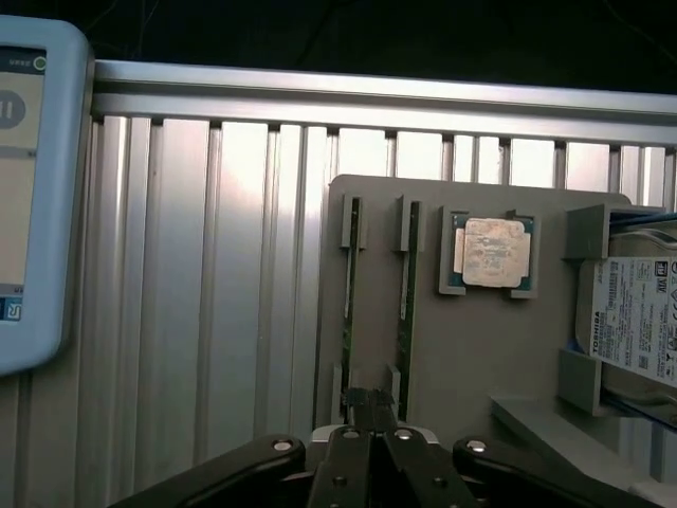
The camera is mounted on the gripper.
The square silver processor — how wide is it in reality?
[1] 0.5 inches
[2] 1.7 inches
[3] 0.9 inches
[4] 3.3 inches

2

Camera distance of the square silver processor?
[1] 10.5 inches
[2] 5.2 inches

1

